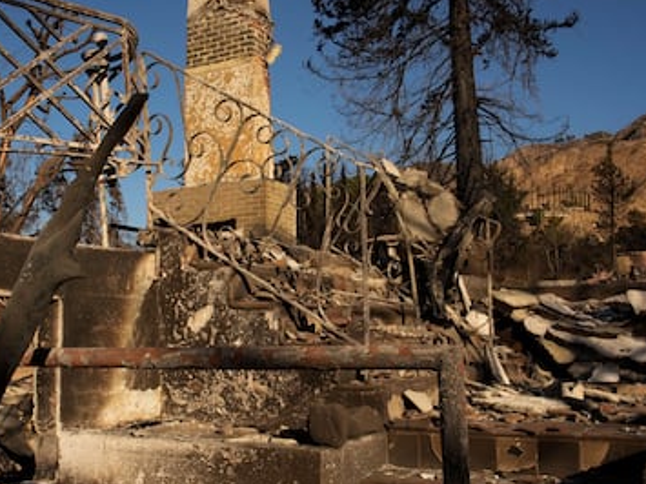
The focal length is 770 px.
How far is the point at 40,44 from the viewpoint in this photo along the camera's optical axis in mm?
7098

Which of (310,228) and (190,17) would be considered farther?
(310,228)

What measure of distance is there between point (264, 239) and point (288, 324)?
4.54ft

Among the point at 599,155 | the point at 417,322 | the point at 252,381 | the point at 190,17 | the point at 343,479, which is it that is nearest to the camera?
the point at 343,479

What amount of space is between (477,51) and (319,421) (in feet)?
30.7

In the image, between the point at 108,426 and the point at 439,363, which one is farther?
the point at 108,426

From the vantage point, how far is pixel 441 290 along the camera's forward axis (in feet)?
27.5

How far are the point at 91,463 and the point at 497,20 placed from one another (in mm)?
10203

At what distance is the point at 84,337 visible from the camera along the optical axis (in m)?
6.30

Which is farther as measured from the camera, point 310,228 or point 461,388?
point 310,228

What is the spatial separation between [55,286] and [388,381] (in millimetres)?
4951

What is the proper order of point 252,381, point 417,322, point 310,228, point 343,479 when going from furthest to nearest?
point 310,228 → point 417,322 → point 252,381 → point 343,479

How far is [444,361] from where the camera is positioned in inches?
106

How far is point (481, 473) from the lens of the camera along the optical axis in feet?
18.0

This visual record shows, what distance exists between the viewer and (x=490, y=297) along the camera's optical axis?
329 inches

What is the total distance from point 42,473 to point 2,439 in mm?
452

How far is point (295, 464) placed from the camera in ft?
16.7

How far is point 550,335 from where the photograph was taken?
8314 mm

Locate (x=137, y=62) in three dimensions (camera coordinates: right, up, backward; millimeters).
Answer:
(-1741, 1676, -7224)

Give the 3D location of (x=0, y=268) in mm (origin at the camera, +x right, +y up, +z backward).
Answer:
(-2449, -200, -5754)

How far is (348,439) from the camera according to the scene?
17.4ft

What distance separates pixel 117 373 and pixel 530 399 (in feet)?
11.7

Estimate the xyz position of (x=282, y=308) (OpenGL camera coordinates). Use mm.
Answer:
(-344, -570, -6567)
